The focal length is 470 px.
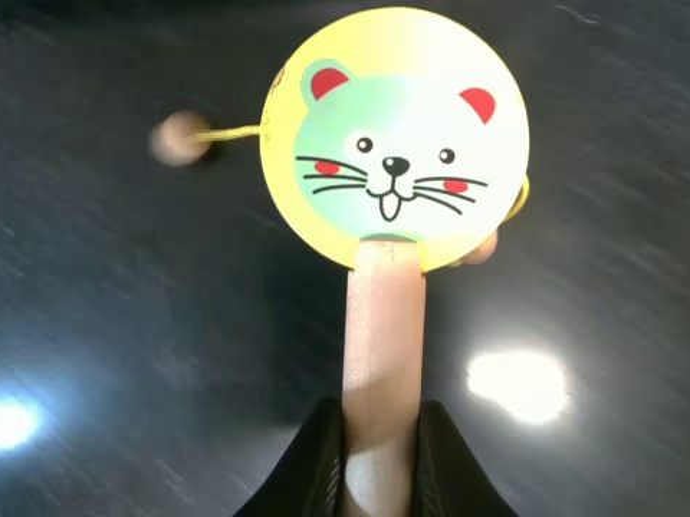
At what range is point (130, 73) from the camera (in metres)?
0.128

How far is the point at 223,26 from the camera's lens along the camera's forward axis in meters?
0.125

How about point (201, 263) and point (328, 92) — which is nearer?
point (328, 92)

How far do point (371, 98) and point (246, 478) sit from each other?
0.108 meters

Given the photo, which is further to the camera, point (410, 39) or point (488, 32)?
point (488, 32)

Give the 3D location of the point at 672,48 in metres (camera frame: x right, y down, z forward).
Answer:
(0.088, -0.057, 0.120)

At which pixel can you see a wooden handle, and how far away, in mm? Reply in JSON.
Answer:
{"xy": [383, 331], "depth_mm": 86}

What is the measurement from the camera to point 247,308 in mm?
130

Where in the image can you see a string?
(233, 134)

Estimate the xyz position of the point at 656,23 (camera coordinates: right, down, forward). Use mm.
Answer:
(84, -63, 120)

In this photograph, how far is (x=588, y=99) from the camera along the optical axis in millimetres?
122

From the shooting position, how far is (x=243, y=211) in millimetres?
129

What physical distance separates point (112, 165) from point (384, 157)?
0.083 meters

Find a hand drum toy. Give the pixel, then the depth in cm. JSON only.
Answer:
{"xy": [390, 137], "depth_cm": 8.4}

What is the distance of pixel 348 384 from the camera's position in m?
0.087

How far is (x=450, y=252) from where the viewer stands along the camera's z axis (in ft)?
0.283

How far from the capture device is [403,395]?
0.085 m

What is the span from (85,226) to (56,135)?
0.081 ft
